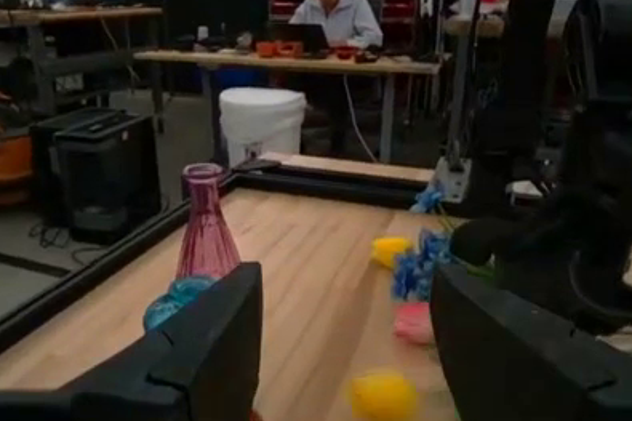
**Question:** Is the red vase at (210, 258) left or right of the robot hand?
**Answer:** left

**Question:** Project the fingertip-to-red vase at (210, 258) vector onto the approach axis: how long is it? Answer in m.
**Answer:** 0.301

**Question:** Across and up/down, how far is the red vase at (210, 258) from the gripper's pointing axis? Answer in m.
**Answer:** left 0.091 and down 0.143

